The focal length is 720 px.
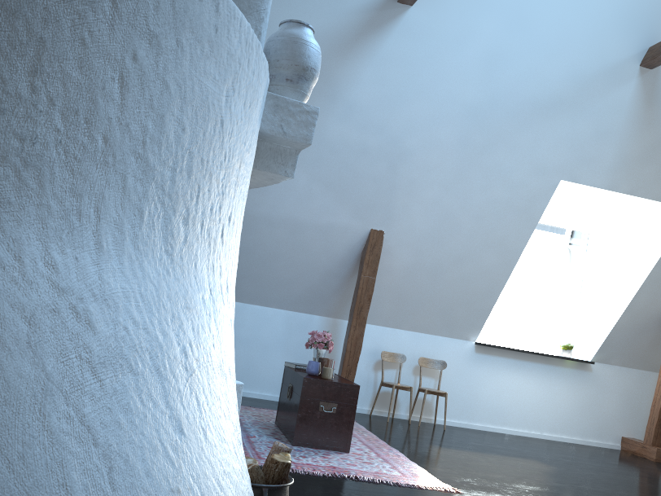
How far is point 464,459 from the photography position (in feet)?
18.9

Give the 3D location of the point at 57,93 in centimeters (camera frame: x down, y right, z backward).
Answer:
(-26, -45, -120)

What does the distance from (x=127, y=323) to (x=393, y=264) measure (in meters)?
6.15

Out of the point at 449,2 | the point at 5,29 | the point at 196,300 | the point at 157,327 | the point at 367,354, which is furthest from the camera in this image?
the point at 367,354

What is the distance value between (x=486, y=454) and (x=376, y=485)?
7.51 feet

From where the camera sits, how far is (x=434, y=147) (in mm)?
6559

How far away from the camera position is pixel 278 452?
2.80 m

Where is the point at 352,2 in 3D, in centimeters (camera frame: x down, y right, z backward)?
(-195, 18, -575)

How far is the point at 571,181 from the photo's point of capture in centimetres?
685

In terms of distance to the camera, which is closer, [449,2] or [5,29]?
[5,29]

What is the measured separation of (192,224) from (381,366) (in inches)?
253

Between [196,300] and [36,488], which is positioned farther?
[196,300]

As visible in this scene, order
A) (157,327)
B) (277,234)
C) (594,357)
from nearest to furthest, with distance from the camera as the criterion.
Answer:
(157,327) < (277,234) < (594,357)

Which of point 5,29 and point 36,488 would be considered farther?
point 5,29

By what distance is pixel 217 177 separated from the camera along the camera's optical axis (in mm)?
1678

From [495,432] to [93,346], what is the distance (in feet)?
24.5

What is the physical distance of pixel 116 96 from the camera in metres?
1.31

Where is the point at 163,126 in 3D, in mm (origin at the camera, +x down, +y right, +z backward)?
(-239, -330, -1430)

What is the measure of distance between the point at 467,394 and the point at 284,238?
2.77 metres

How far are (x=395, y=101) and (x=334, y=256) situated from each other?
1.74 meters

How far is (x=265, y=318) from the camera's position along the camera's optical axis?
298 inches

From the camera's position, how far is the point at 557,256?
46.4ft

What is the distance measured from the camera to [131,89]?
4.39ft
